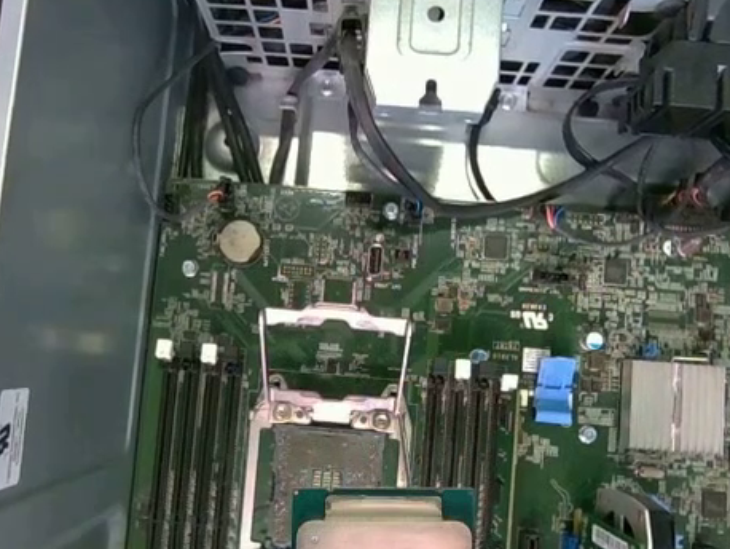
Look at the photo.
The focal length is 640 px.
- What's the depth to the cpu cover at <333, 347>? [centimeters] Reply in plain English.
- The camera sees the cpu cover at <333, 347> at a depth of 29.9 cm.
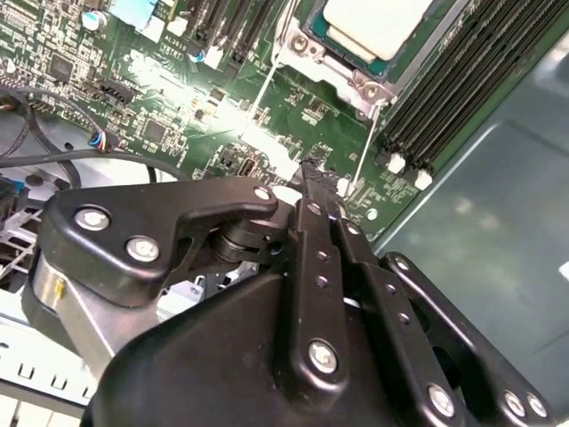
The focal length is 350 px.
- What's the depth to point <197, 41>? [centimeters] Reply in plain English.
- The camera sees point <197, 41> at a depth of 17.1 cm.
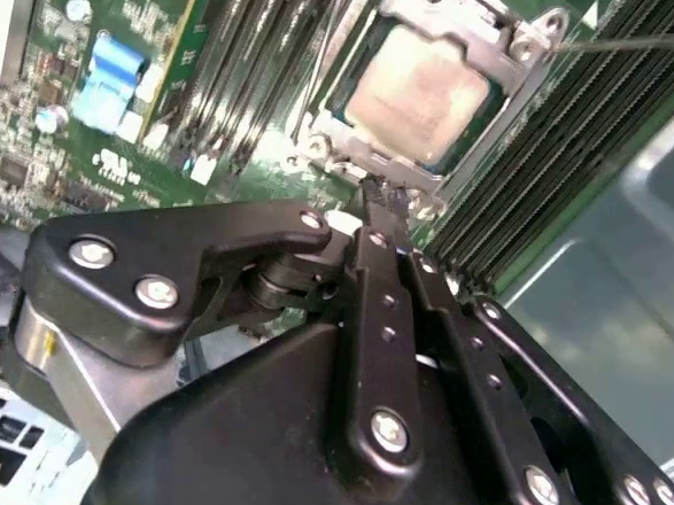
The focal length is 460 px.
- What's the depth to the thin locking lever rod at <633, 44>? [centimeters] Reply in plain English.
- The camera sees the thin locking lever rod at <633, 44> at a depth of 16.0 cm.
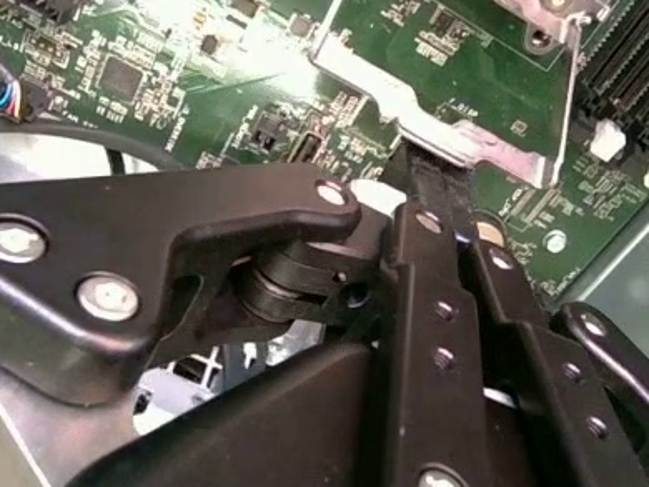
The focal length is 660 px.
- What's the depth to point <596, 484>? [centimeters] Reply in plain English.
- The camera sees point <596, 484> at a depth of 7.2 cm.
